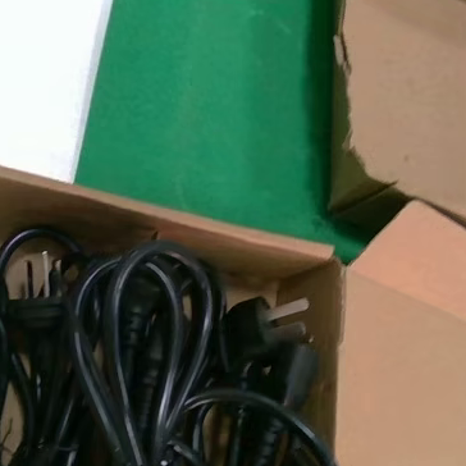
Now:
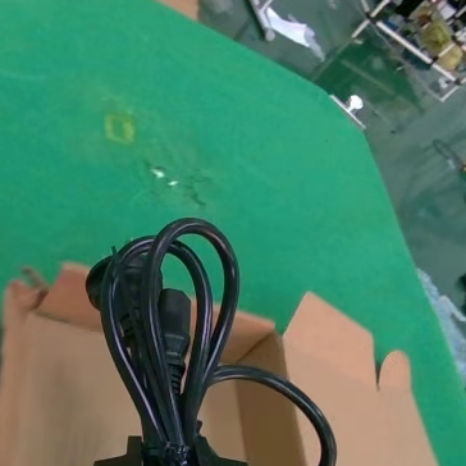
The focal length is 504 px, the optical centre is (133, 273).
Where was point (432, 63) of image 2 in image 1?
out of view
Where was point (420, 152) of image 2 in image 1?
out of view
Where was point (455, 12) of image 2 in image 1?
out of view
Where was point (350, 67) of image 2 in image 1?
out of view
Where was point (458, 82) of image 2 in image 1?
out of view
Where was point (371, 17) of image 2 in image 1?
out of view
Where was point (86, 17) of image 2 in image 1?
out of view
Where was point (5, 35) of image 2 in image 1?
out of view
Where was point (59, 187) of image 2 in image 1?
out of view
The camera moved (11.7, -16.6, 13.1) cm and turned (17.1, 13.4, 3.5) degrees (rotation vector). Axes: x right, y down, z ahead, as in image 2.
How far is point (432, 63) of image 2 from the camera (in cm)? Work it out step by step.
Match in image 1: out of view, so can't triangulate
Depth ≈ 396.1 cm
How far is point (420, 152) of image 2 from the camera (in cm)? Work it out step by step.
Match in image 1: out of view, so can't triangulate
Depth ≈ 322.1 cm
